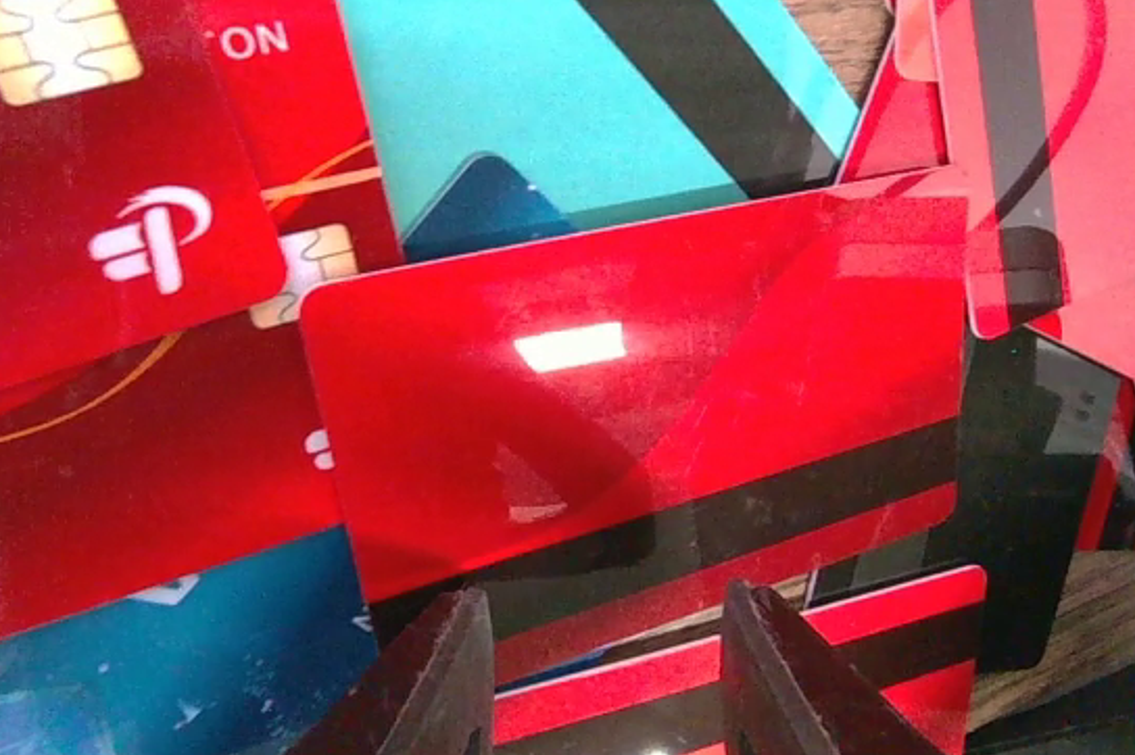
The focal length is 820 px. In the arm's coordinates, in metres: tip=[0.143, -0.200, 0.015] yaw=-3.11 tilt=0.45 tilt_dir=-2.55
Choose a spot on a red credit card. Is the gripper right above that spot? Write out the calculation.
Red credit card: at (101, 226)
Spot straight below the gripper: (586, 607)
Error right in the image: about -0.046 m
Error up in the image: about 0.049 m
Image right, in the arm's axes = (cos(yaw), sin(yaw)) = (cos(-3.11), sin(-3.11)) = (-1.000, -0.032)
Image up, in the arm's axes = (-sin(yaw), cos(yaw)) = (0.032, -1.000)
Move = error right * image right + error up * image up = -0.046 * (-1.000, -0.032) + 0.049 * (0.032, -1.000) = (0.048, -0.048) m
Goal = tip + move = (0.143, -0.200) + (0.048, -0.048) = (0.191, -0.248) m
Distance to move = sqrt(0.048^2 + (-0.048)^2) = 0.068 m
Lined up (within 0.02 m)? 0.068 >= 0.02, so no
